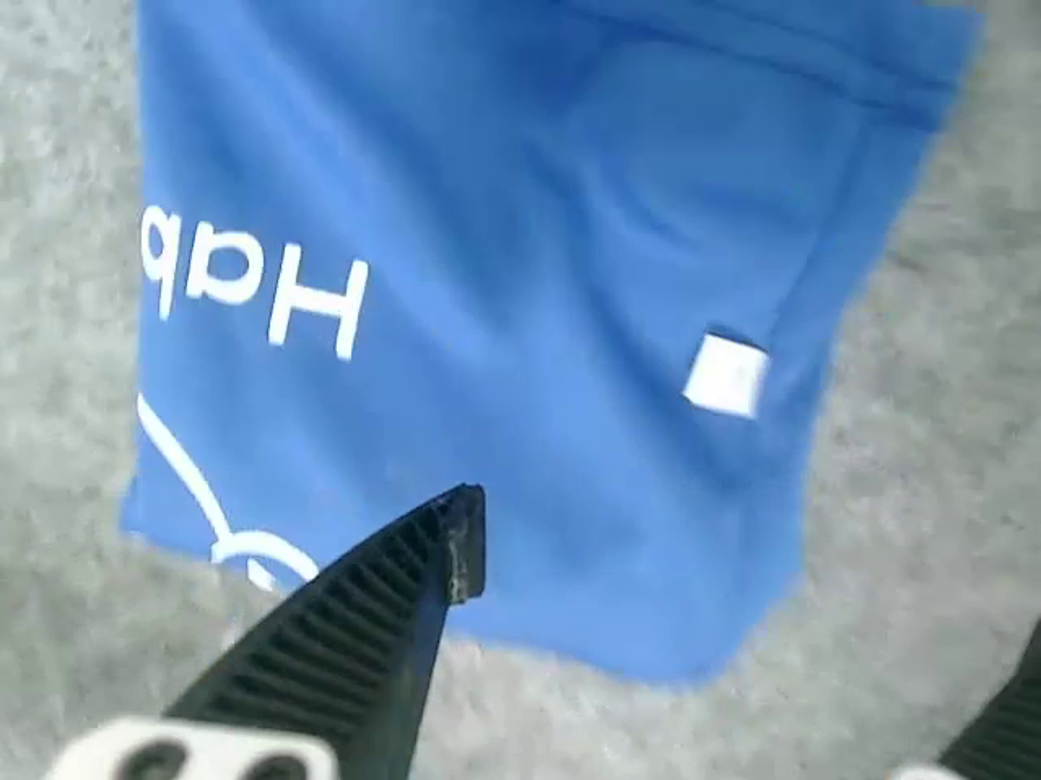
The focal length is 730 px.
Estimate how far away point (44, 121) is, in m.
0.159
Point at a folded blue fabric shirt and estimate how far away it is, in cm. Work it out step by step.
Location: (539, 277)
Opposite edges: (140, 322), (831, 344)
Apparent size = √((831 - 140)² + (344 - 322)²) = 691 px
Physical size ≈ 16.5 cm
Depth = focal length · physical size / apparent size = 730 · 16.5 / 691 = 17.4 cm
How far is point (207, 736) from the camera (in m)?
0.071
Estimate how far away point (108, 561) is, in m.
0.206
